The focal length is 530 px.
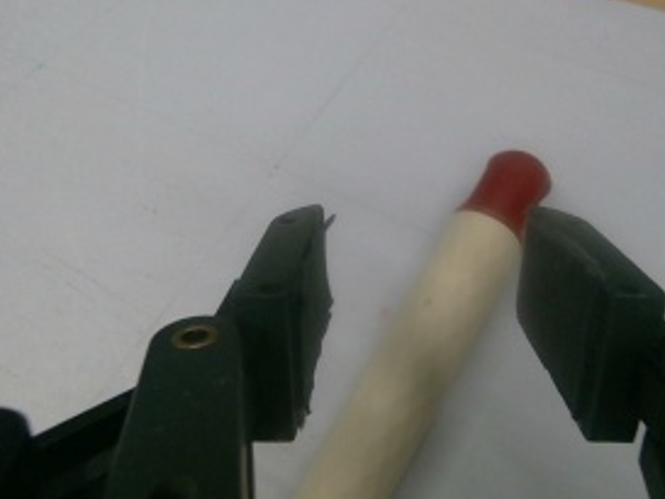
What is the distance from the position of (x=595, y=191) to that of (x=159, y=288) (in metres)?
0.150

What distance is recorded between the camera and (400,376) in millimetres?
132

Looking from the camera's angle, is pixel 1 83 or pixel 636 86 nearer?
pixel 636 86

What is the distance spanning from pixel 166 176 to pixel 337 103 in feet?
0.228

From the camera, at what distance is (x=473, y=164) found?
187 mm

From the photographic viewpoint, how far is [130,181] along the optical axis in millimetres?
197

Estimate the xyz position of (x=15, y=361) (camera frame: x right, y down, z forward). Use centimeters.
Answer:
(-9.4, 3.3, 16.7)

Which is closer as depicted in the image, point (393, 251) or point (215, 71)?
point (393, 251)

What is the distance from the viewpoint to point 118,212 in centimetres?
19.0

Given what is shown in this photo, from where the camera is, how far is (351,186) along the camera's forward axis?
187 millimetres

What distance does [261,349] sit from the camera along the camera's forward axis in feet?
0.249

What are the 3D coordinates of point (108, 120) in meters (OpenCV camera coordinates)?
(-0.087, -0.051, 0.213)

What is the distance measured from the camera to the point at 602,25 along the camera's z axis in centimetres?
21.6

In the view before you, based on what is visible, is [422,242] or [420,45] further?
[420,45]

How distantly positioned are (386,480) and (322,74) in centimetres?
15.6

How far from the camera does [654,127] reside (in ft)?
0.615

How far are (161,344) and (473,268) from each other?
0.306 ft
